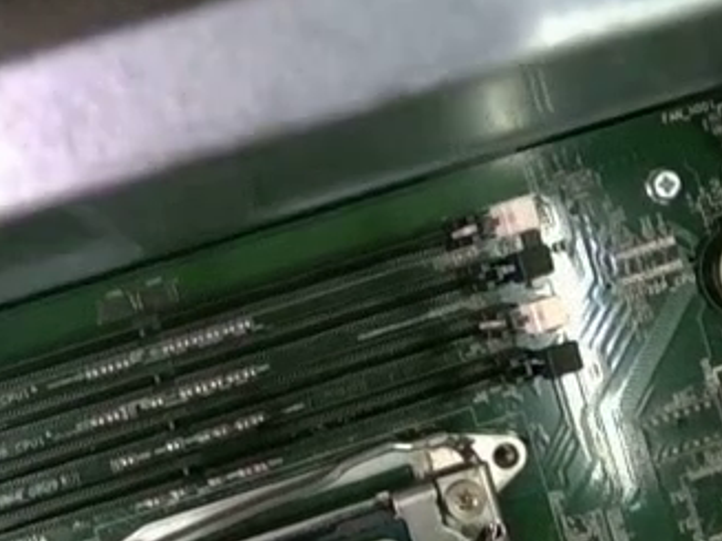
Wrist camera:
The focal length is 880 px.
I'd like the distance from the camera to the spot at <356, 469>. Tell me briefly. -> Seen from the camera, the spot at <356, 469> lies at a depth of 0.188 meters.
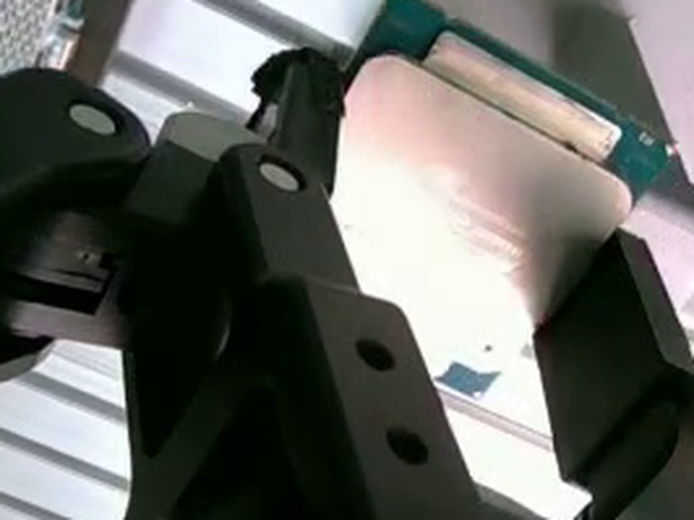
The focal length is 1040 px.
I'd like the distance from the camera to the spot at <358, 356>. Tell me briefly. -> Seen from the camera, the spot at <358, 356> lies at a depth of 0.087 meters.
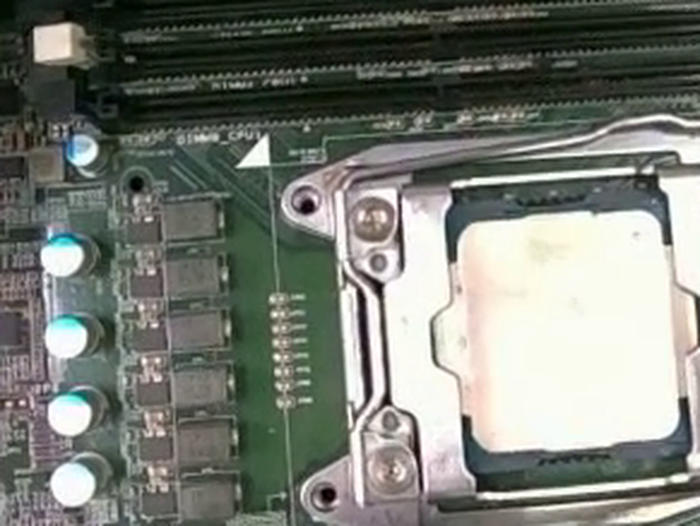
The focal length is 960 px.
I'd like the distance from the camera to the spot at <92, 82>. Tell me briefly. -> Seen from the camera, the spot at <92, 82> lies at a depth of 0.178 meters.
